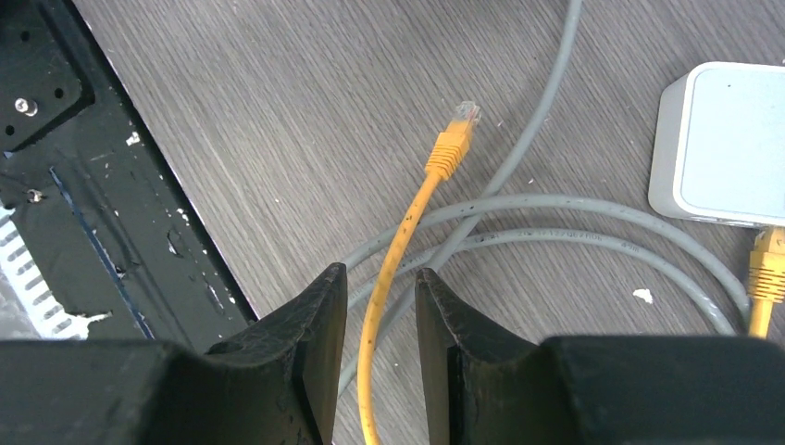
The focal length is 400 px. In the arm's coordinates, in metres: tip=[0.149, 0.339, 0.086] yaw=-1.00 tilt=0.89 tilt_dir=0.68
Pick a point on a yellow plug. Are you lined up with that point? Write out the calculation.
Yellow plug: at (766, 257)
Going straight down, the gripper lands at: (384, 272)
Error right in the image ≈ 0.170 m
Error up in the image ≈ 0.005 m
Image right, in the arm's axes = (cos(yaw), sin(yaw)) = (cos(-1.00), sin(-1.00)) = (0.540, -0.841)
Image up, in the arm's axes = (-sin(yaw), cos(yaw)) = (0.841, 0.540)
Move = error right * image right + error up * image up = 0.170 * (0.540, -0.841) + 0.005 * (0.841, 0.540) = (0.096, -0.140) m
Goal = tip + move = (0.149, 0.339) + (0.096, -0.140) = (0.245, 0.199) m
Length of the move = sqrt(0.096^2 + (-0.140)^2) = 0.170 m
Lined up (within 0.02 m)? 0.170 >= 0.02, so no
